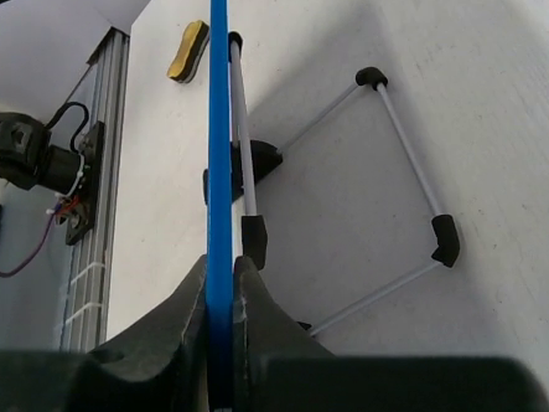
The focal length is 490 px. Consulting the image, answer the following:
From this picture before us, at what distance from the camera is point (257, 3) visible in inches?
19.79

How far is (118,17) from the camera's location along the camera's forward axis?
33.26 inches

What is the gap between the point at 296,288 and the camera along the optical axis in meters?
0.324

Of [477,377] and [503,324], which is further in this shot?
[503,324]

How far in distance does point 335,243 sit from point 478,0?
170 millimetres

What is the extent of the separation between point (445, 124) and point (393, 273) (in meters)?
0.090

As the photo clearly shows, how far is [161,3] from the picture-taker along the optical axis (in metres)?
0.736

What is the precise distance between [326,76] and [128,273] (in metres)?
0.293

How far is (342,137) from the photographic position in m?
0.342

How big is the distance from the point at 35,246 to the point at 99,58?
1.195ft

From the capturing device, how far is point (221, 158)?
0.133m

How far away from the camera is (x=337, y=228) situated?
0.316m

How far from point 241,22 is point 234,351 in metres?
0.474

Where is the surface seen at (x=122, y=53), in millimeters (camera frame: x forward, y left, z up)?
(848, 270, 269)

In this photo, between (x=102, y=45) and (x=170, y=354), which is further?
(x=102, y=45)

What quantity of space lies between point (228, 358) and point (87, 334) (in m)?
0.499

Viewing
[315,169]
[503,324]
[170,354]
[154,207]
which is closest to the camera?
[170,354]

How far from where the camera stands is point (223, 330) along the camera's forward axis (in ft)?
0.337

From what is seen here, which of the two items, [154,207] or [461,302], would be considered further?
[154,207]

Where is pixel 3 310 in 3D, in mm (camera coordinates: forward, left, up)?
(834, 484, -187)

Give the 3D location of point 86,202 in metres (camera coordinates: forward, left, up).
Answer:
(0.668, 0.264, 0.004)

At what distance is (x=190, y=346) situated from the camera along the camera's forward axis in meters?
0.085

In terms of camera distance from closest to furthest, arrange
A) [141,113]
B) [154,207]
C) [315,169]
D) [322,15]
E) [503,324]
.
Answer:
[503,324] < [315,169] < [322,15] < [154,207] < [141,113]
